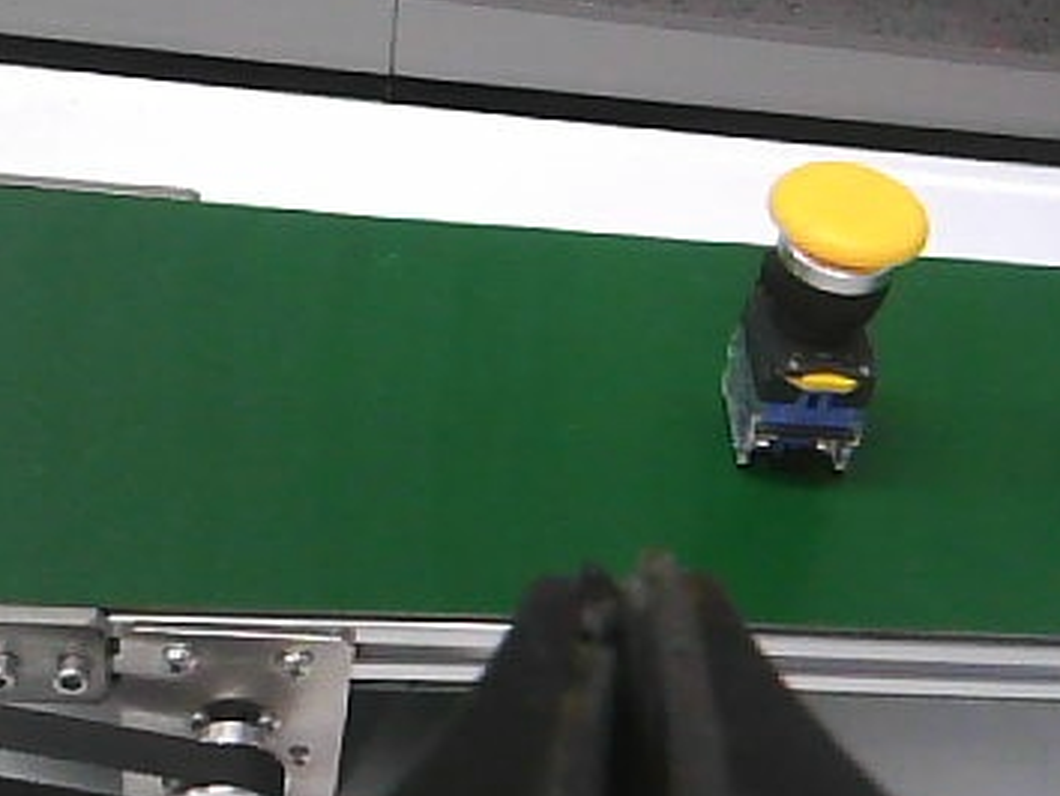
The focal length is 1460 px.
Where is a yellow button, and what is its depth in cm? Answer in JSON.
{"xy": [851, 219], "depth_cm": 33.5}
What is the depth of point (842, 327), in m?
0.348
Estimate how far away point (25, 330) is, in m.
0.376
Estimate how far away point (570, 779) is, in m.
0.081
